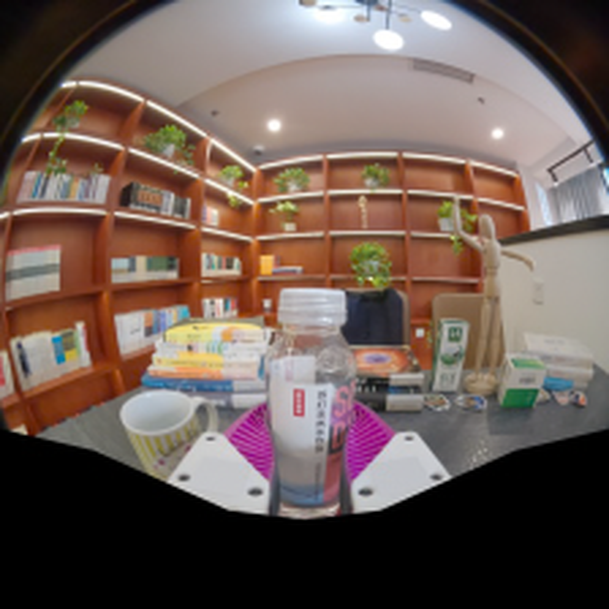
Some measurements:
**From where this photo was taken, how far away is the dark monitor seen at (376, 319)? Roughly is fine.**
Approximately 93 cm.

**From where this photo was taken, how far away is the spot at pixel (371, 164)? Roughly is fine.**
Approximately 221 cm.

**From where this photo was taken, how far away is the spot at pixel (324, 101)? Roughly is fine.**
Approximately 146 cm.

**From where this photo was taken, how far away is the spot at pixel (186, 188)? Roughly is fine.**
Approximately 167 cm.

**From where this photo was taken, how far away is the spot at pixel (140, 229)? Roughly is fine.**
Approximately 135 cm.

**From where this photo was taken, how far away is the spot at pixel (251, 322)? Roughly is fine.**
Approximately 48 cm.

